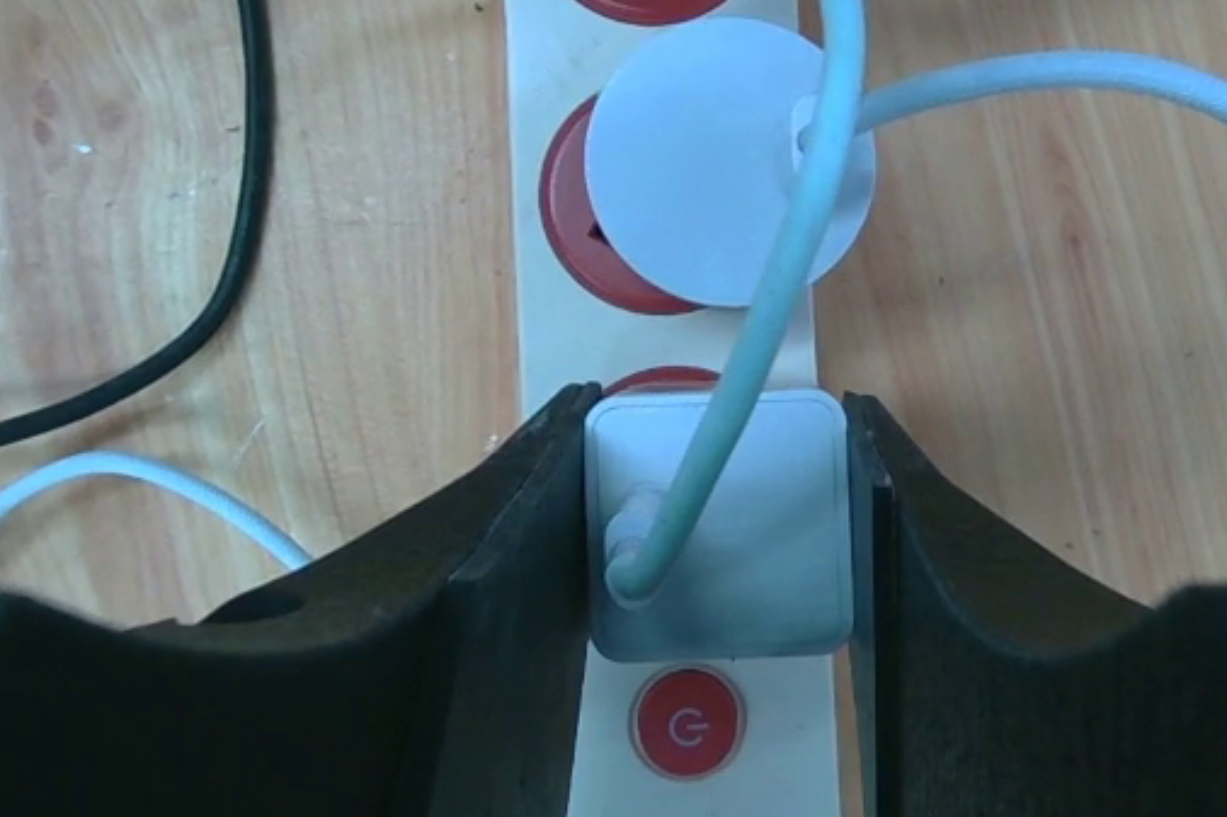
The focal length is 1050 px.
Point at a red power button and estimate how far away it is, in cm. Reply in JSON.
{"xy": [689, 726], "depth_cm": 15.5}
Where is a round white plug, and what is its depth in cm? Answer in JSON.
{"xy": [714, 163], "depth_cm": 12.3}
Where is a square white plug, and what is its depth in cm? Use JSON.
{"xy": [721, 532], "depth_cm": 12.3}
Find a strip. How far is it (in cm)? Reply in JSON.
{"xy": [529, 69], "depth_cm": 16.0}
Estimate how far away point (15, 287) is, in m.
0.175
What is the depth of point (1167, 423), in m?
0.200
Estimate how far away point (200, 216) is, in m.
0.179
